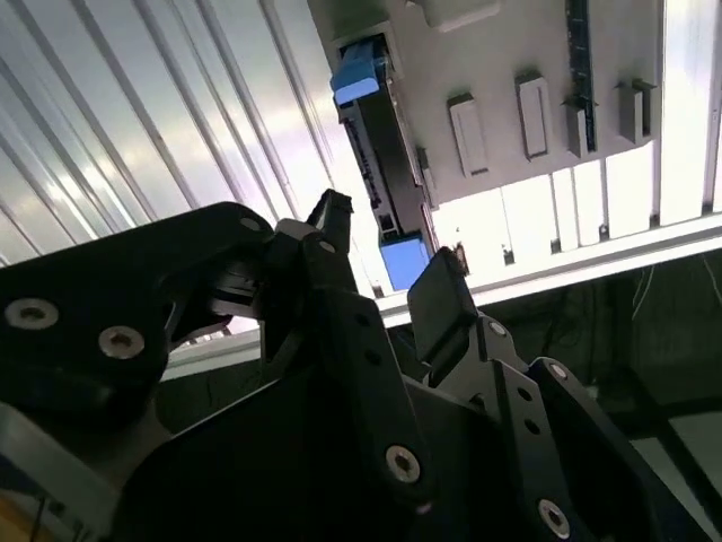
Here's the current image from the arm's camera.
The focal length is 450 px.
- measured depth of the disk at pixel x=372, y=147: 184 mm
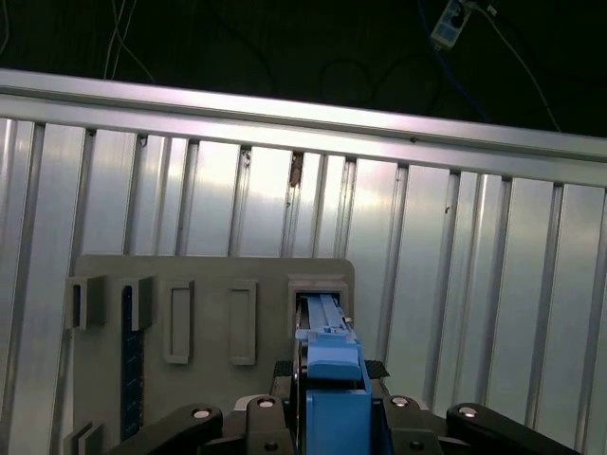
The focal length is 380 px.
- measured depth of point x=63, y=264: 286 mm
